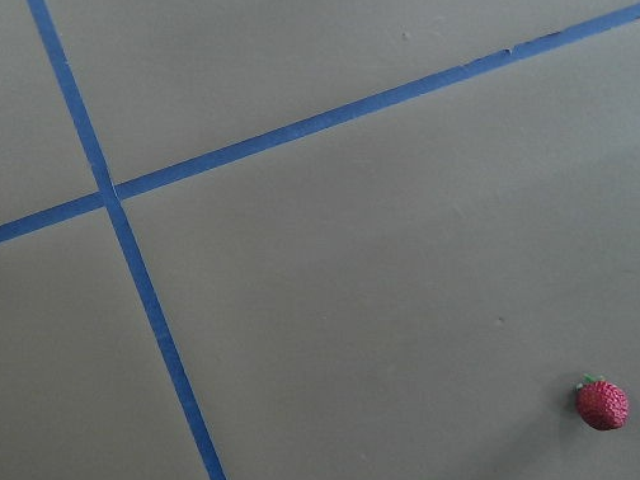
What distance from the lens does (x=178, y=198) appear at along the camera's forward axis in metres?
0.365

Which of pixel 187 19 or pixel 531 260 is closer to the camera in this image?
pixel 187 19

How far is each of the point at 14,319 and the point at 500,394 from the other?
311 millimetres

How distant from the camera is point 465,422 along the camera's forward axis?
0.386m

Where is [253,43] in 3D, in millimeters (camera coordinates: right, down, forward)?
(-41, -121, 362)

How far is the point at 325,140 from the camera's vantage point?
0.369 meters

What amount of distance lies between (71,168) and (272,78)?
0.135m

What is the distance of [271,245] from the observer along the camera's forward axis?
0.371 m

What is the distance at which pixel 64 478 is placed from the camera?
371 millimetres

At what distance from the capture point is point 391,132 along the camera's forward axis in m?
0.371

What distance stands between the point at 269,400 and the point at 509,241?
0.184 meters

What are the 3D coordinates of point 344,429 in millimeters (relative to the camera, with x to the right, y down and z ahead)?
(16, 122, 381)

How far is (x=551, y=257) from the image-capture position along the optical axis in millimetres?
383

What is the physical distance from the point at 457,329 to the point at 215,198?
176 mm

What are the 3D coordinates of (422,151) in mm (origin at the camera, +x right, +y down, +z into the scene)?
(65, -56, 373)

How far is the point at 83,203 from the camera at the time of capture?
36.1 centimetres

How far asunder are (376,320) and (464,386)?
7.2 centimetres

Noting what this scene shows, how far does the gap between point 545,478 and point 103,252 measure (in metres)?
0.321

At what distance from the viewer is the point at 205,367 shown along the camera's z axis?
14.67 inches
